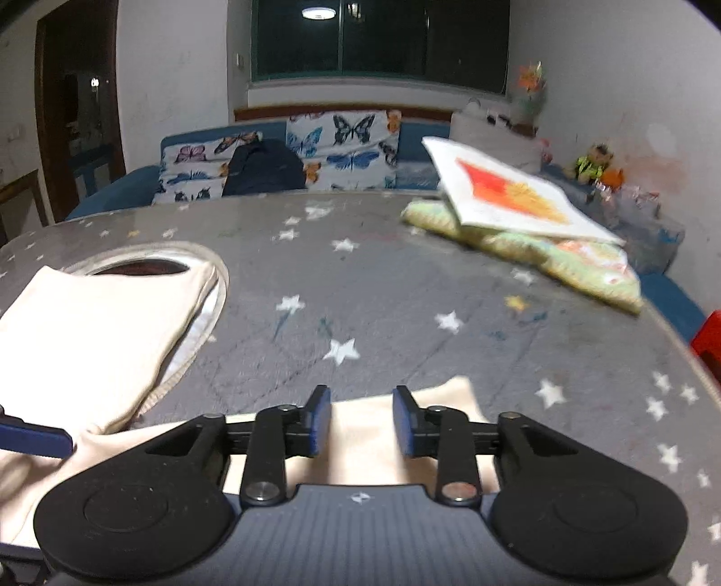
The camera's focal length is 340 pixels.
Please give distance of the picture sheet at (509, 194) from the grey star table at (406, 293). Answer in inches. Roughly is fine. approx. 11 in
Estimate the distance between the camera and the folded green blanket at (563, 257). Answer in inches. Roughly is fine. approx. 12 in
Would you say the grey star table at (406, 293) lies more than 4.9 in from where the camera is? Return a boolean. true
